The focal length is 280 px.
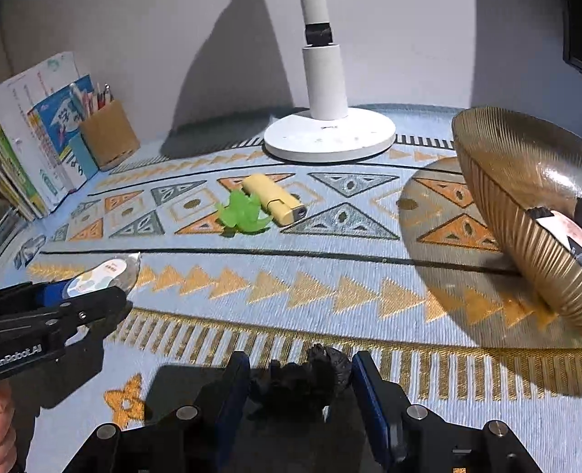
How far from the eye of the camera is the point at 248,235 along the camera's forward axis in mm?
216

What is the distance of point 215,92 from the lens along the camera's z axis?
41.9cm

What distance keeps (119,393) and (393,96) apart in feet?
1.50

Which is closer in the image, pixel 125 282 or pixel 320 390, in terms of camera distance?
pixel 320 390

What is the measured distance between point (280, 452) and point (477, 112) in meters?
0.28

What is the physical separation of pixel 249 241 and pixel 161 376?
115mm

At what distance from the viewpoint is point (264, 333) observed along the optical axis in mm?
149

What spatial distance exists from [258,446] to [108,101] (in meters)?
0.57

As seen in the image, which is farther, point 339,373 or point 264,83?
point 264,83

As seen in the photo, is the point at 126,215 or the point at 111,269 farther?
the point at 126,215

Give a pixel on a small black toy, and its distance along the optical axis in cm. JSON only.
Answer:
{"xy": [308, 385], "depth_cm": 10.2}

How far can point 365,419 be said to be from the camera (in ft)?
0.25

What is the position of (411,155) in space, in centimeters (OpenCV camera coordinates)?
(12.8, -9.2, 27.6)

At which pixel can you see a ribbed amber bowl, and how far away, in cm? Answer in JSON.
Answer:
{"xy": [530, 248], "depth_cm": 9.2}

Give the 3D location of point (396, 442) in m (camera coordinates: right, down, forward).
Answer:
(0.029, 0.054, 0.056)

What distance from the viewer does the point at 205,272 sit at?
194mm

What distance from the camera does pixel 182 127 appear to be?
1.550ft

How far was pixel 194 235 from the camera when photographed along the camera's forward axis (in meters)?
0.23

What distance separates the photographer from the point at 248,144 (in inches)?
13.98
